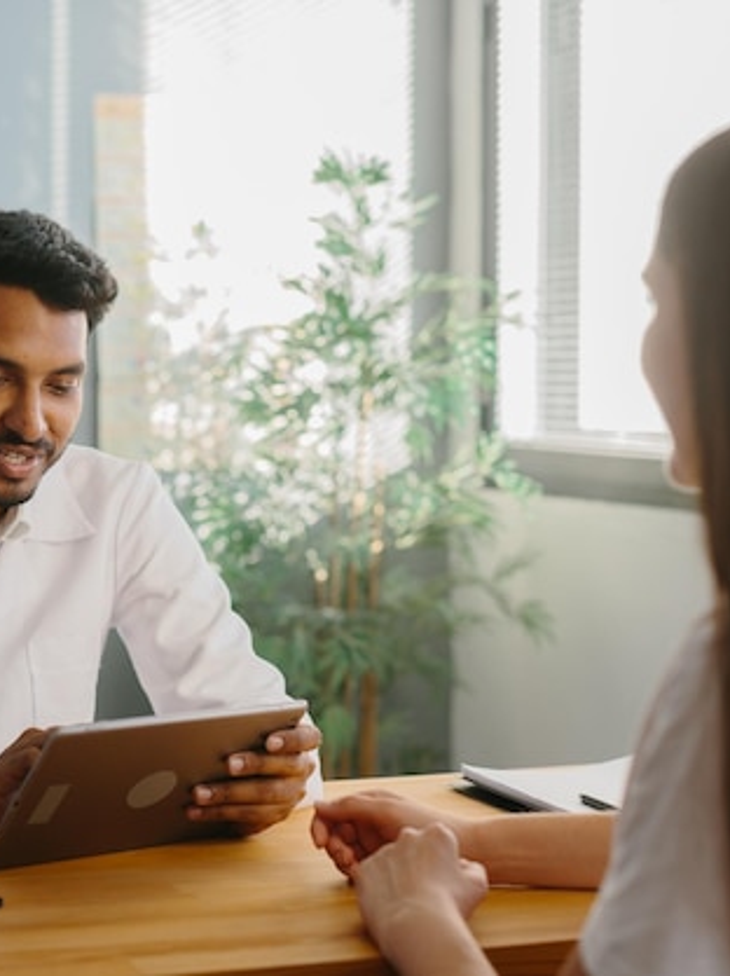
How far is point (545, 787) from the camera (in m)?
1.948
